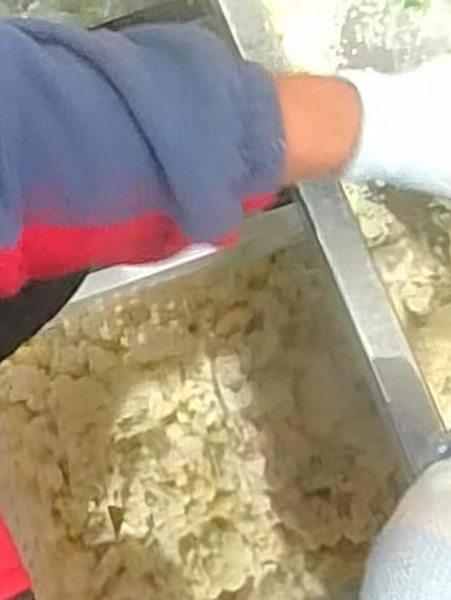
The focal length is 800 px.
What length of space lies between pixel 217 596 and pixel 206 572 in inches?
2.47

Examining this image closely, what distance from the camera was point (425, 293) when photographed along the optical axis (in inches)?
20.85

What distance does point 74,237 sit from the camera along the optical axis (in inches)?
14.48

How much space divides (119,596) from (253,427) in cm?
19.1

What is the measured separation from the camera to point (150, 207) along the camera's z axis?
0.366 meters

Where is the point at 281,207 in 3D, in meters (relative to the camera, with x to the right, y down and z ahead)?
(0.044, -0.078, 0.669)

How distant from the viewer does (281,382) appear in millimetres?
806

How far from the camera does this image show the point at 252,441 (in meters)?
0.743

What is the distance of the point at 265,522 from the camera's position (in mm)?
762

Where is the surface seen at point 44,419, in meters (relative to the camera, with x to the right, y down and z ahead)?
(-0.176, 0.113, 0.779)

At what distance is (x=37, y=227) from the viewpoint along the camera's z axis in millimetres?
359

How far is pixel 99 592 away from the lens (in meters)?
0.746

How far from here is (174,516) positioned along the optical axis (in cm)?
73.0

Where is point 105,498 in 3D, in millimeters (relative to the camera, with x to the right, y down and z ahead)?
(-112, 176, 752)
